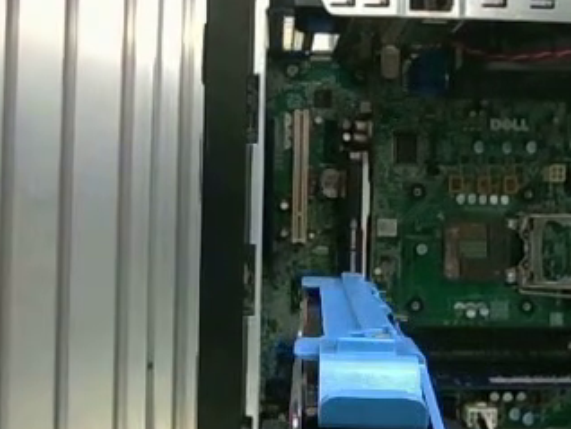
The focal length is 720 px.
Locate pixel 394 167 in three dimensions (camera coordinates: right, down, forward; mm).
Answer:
(72, -31, 468)

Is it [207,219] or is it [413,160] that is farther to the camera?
[413,160]

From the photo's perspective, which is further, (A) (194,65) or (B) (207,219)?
(A) (194,65)

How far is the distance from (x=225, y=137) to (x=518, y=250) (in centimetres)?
24.6

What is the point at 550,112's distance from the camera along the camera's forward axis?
1.536 ft

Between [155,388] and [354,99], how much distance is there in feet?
0.774

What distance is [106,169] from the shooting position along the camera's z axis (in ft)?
1.597

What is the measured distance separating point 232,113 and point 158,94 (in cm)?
19.0

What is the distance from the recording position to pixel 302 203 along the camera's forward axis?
1.490 ft

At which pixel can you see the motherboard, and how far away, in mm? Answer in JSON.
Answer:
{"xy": [458, 209], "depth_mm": 469}

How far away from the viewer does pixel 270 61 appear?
46.6cm

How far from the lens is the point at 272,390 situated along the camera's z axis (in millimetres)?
459

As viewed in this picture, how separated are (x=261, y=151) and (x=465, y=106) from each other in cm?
20.3

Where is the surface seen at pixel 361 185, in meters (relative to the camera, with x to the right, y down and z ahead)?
(0.043, -0.016, 0.399)

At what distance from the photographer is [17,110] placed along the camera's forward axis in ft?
1.594

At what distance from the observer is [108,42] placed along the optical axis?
486mm

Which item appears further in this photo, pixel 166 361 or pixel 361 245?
pixel 166 361

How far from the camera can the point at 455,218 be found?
1.537ft
